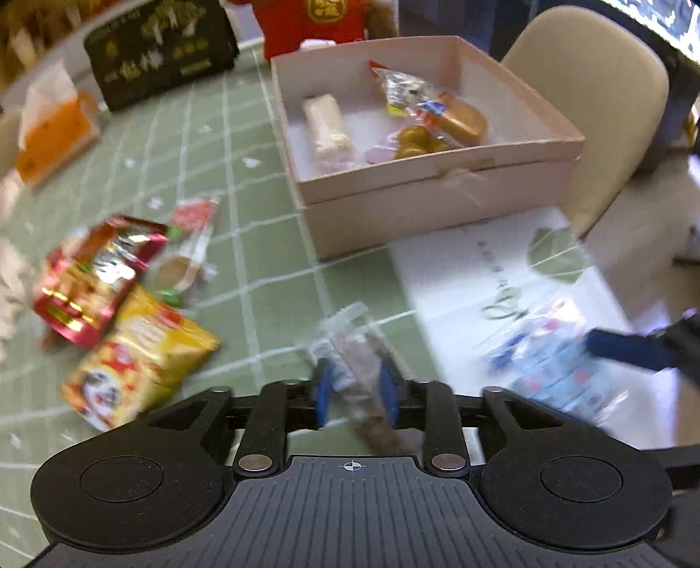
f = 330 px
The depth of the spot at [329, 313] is 19.8 cm.
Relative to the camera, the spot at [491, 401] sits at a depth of 8.2 cm.
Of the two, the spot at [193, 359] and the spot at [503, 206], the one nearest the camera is the spot at [193, 359].
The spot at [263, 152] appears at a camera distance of 27.1 cm.
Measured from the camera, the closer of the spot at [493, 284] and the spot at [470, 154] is the spot at [470, 154].
